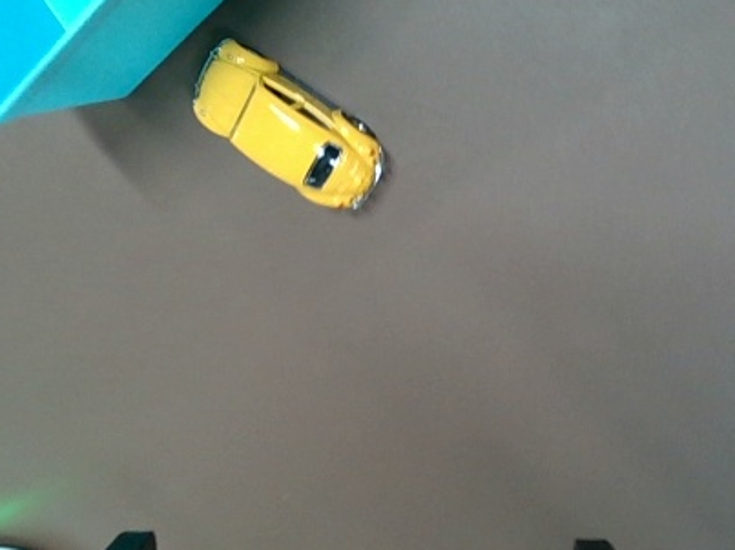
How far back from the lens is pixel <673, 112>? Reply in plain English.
13.0 inches from the camera.

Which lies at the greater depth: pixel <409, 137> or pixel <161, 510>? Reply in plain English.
The more distant is pixel <161, 510>.

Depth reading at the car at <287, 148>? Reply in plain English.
14.1 inches from the camera.

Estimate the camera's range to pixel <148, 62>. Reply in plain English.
Estimated at 15.6 inches.

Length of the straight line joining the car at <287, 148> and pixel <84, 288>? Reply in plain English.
Straight line: 7.5 inches.

